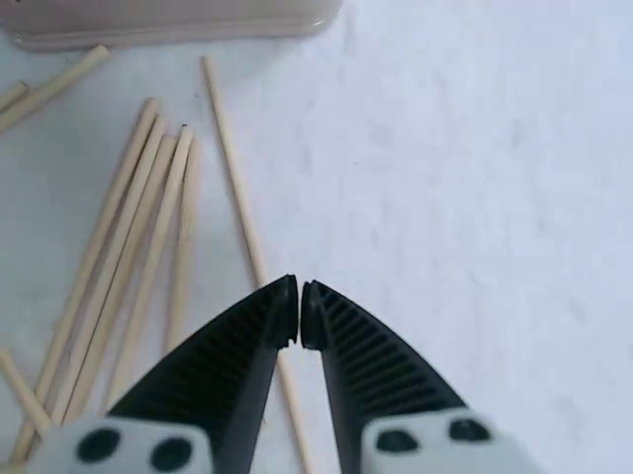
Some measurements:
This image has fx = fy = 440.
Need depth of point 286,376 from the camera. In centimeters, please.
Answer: 17.6 cm
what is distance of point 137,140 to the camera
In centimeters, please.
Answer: 18.3 cm
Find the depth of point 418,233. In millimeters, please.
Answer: 182 mm
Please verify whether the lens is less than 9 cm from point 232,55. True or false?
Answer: false
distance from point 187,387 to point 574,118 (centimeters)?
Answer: 18.2 cm
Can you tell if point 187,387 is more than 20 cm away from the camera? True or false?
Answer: false
